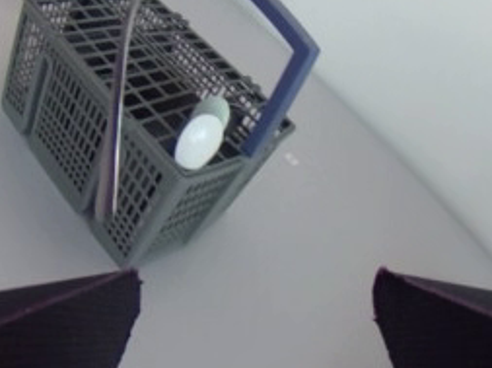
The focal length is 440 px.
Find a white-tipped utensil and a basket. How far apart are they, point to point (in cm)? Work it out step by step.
White-tipped utensil: at (203, 137), depth ≈ 25.9 cm
Basket: at (78, 84), depth ≈ 28.9 cm
Gap across the image ≈ 10.3 cm
Depth gap = 28.9 - 25.9 = 3.0 cm
Total distance = √(gap across the image² + depth gap²) = √(10.3² + 3.0²) = 10.7 cm
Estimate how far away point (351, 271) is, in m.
0.478
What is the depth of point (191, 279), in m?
0.361
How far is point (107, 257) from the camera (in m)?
0.329
